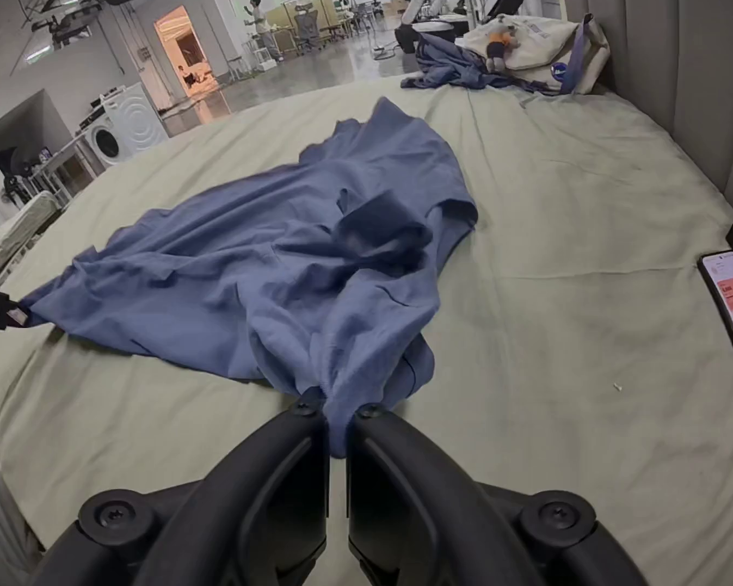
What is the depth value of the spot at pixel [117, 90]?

Approx. 192.8cm.

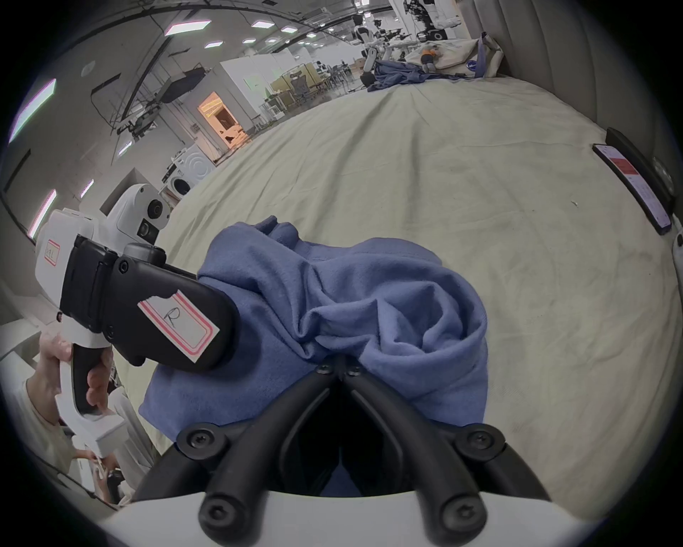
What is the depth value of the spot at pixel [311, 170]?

Approx. 26.2cm.

